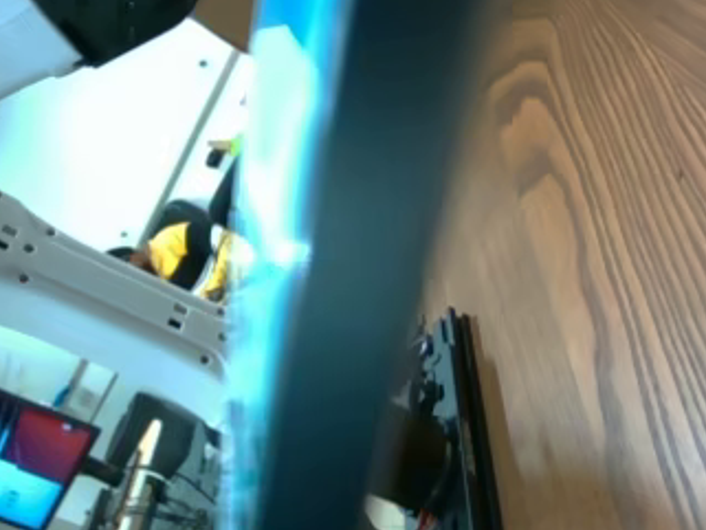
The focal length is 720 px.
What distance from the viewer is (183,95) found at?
2627 mm

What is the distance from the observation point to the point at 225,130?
2682 millimetres

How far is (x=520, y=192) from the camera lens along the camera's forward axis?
611 millimetres

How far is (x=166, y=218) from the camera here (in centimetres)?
277.8

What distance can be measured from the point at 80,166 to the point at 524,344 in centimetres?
256.2

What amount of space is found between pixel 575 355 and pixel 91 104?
8.312 ft

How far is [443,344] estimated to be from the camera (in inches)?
22.46

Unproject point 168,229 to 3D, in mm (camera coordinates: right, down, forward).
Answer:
(-721, -137, 2728)

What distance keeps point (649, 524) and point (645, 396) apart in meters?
0.066

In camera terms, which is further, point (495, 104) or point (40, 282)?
point (495, 104)

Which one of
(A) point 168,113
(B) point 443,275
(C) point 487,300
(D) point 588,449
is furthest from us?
(A) point 168,113

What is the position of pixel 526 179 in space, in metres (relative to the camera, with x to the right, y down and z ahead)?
(0.144, -0.072, 0.609)

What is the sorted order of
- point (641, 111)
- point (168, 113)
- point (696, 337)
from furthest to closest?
point (168, 113) → point (641, 111) → point (696, 337)

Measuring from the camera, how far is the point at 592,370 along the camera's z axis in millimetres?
434

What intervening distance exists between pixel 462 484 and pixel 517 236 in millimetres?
214

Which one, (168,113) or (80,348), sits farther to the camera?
(168,113)

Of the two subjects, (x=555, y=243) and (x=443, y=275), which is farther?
(x=443, y=275)

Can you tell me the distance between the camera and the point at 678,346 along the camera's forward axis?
1.256 feet

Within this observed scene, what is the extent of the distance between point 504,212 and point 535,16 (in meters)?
0.253

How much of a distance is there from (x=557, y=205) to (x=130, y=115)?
2385mm

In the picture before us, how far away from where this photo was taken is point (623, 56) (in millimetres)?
555

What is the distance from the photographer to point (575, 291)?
1.583 feet

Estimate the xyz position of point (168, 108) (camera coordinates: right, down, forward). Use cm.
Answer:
(-70.1, -59.2, 264.6)
